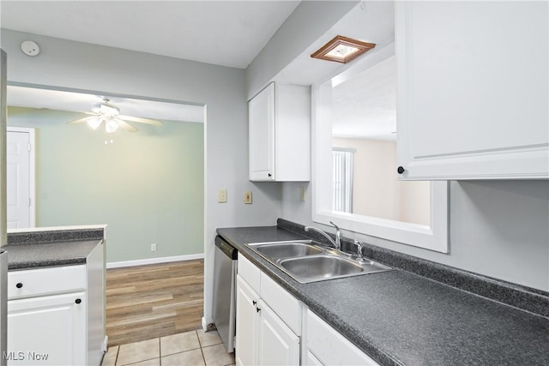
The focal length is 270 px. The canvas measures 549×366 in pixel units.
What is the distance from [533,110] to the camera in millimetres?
607

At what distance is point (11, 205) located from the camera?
361 centimetres

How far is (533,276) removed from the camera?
2.81ft

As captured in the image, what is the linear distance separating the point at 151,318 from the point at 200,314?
45 centimetres

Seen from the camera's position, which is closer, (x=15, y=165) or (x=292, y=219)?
(x=292, y=219)

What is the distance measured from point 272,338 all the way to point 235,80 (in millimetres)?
2113

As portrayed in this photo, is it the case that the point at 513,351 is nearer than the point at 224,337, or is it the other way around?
the point at 513,351

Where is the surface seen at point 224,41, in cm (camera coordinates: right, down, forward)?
(-38, -106, 206)

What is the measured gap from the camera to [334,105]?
345 centimetres

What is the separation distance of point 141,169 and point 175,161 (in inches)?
19.9

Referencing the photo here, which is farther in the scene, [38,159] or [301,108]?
[38,159]

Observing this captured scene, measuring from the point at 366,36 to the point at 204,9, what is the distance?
100 centimetres

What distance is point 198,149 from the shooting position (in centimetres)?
456

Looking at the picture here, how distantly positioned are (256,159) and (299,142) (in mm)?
443

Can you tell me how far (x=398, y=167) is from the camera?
3.11ft

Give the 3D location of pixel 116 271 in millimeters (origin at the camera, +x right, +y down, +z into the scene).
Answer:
(-2282, 1274, 3951)

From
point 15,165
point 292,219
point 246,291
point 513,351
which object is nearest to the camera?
point 513,351

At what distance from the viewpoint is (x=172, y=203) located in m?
4.43

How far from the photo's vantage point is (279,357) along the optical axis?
122cm

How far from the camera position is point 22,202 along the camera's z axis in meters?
3.67

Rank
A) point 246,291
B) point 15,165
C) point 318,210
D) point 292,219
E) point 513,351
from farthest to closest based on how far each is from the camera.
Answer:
point 15,165 → point 292,219 → point 318,210 → point 246,291 → point 513,351

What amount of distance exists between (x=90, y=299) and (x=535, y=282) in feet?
7.12

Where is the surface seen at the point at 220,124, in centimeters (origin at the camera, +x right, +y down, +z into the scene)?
(-49, -52, 246)
